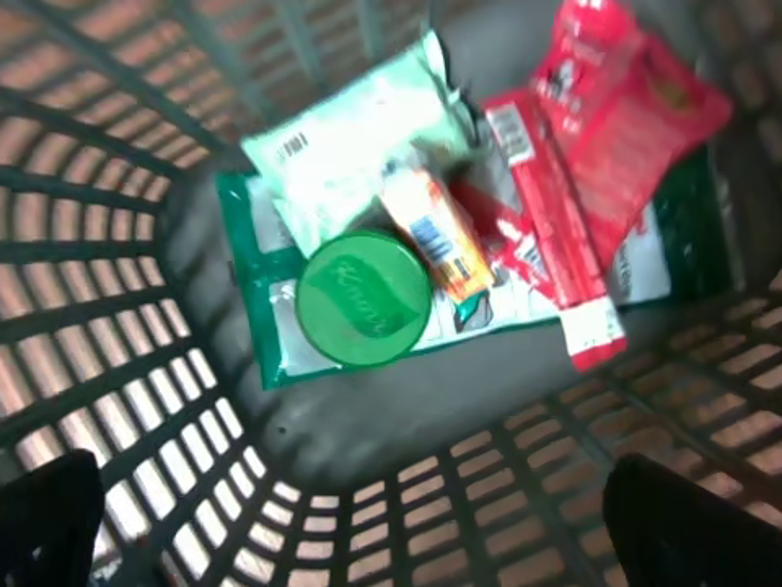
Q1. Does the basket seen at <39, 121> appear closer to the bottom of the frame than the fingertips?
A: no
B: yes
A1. A

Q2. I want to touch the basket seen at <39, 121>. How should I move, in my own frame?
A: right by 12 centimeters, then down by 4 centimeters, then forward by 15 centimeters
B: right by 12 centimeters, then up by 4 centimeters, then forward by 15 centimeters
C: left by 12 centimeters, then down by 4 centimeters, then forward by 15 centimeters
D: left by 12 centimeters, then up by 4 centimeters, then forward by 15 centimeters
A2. D

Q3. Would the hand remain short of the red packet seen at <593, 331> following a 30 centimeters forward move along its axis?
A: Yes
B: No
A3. B

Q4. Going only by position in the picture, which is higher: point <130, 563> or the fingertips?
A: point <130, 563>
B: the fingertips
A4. B

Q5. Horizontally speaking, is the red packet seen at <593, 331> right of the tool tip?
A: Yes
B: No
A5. A

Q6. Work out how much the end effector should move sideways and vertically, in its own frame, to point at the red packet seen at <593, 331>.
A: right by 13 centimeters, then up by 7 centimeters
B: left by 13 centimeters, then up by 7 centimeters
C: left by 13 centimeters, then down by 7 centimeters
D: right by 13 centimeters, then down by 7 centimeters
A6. D

